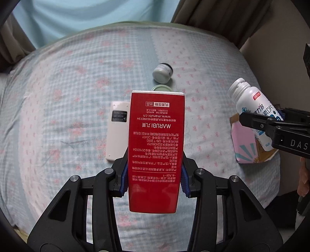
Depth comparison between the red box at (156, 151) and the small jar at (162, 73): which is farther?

small jar

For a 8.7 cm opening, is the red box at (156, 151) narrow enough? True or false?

True.

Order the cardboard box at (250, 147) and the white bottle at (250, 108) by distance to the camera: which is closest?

white bottle

